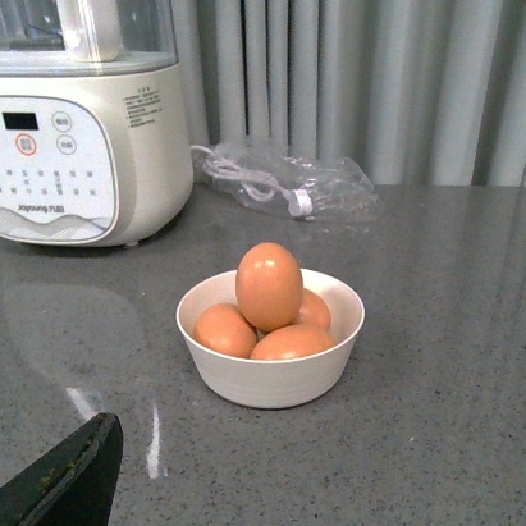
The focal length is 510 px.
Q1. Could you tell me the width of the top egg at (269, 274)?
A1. 4 centimeters

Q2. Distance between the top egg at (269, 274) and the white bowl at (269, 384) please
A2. 6 centimeters

